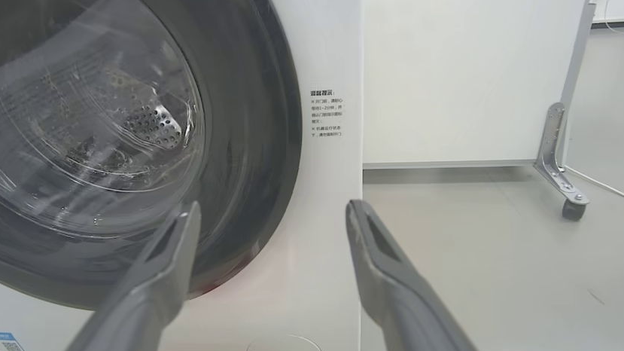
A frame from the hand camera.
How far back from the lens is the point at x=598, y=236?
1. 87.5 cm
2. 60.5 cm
1
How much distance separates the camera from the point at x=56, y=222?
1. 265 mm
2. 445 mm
2
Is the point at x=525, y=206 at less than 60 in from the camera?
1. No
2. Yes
2
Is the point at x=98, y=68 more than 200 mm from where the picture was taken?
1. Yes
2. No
1
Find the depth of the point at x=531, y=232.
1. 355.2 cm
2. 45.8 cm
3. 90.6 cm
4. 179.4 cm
3
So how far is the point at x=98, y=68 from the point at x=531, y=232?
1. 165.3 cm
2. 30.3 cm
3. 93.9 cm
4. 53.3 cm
3
